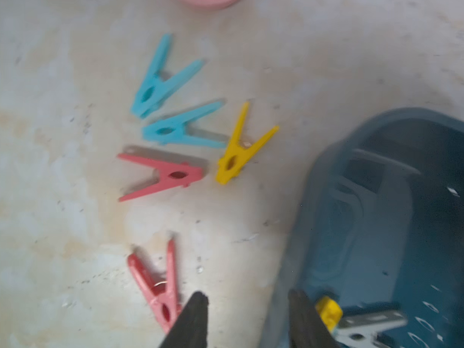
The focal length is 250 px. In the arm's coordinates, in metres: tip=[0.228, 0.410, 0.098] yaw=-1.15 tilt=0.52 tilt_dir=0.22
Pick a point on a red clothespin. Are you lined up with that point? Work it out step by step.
Red clothespin: pixel (178, 175)
Spot straight below the gripper: (238, 227)
Offset right in the image: about -0.041 m
Offset up in the image: about 0.035 m
Image right, in the arm's axes = (cos(yaw), sin(yaw)) = (cos(-1.15), sin(-1.15)) = (0.408, -0.913)
Image up, in the arm's axes = (-sin(yaw), cos(yaw)) = (0.913, 0.408)
Move = offset right * image right + offset up * image up = -0.041 * (0.408, -0.913) + 0.035 * (0.913, 0.408) = (0.015, 0.052) m
Goal = tip + move = (0.228, 0.410) + (0.015, 0.052) = (0.243, 0.462) m
Distance to move = sqrt(0.015^2 + 0.052^2) = 0.054 m
Lined up (within 0.02 m)? 0.054 >= 0.02, so no
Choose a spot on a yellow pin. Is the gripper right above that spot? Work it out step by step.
Yellow pin: pixel (236, 157)
Spot straight below the gripper: (238, 227)
Offset right in the image: about -0.002 m
Offset up in the image: about 0.046 m
Image right, in the arm's axes = (cos(yaw), sin(yaw)) = (cos(-1.15), sin(-1.15)) = (0.408, -0.913)
Image up, in the arm's axes = (-sin(yaw), cos(yaw)) = (0.913, 0.408)
Move = offset right * image right + offset up * image up = -0.002 * (0.408, -0.913) + 0.046 * (0.913, 0.408) = (0.041, 0.021) m
Goal = tip + move = (0.228, 0.410) + (0.041, 0.021) = (0.269, 0.431) m
Distance to move = sqrt(0.041^2 + 0.021^2) = 0.046 m
Lined up (within 0.02 m)? 0.046 >= 0.02, so no
